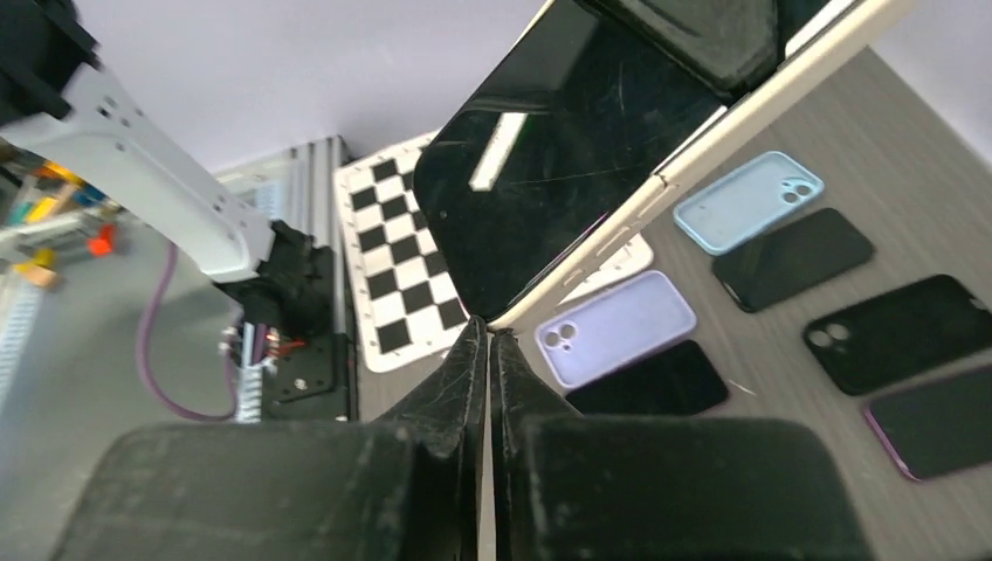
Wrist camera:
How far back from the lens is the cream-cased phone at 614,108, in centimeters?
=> Maybe 12.2 cm.
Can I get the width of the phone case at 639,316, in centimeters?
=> Close to 7.7 cm.
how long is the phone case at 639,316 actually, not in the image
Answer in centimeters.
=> I'd guess 15.1 cm.
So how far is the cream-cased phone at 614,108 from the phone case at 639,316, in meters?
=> Approximately 0.419 m.
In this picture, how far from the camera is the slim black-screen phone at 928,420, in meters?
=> About 0.414 m.
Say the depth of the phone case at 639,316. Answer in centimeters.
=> Around 51.8 cm.
